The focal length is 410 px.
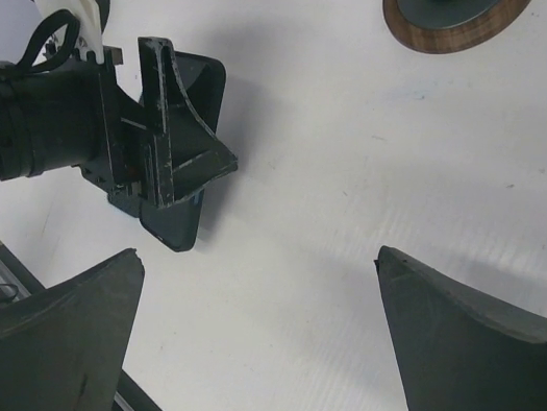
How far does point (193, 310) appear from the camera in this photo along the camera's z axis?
1.108ft

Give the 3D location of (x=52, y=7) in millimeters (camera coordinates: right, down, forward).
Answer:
(-120, -108, 218)

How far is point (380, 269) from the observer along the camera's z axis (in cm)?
14.7

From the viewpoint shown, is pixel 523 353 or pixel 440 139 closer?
pixel 523 353

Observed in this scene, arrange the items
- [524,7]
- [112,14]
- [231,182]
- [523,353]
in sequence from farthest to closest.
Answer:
1. [112,14]
2. [231,182]
3. [524,7]
4. [523,353]

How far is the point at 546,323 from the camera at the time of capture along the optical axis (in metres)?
0.08

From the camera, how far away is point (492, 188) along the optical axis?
23.0 cm

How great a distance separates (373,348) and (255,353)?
0.09 metres

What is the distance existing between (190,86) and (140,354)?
0.24 meters

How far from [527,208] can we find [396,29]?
143mm

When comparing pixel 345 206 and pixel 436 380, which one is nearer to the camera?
pixel 436 380

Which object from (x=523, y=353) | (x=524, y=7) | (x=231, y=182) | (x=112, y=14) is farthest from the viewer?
(x=112, y=14)

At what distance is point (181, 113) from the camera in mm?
254

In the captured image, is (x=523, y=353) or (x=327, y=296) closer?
(x=523, y=353)

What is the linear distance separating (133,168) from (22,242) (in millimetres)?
384

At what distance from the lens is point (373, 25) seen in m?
0.29

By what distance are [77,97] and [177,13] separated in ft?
0.79

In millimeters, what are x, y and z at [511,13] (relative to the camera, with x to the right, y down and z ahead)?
(138, -111, 238)

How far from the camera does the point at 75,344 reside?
0.313ft

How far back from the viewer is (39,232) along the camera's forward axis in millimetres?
512

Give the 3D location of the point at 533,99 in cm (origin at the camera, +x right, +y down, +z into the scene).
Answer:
(14.4, -5.8, 22.6)

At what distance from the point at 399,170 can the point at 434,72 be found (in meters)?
0.07

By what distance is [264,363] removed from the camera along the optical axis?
11.42 inches
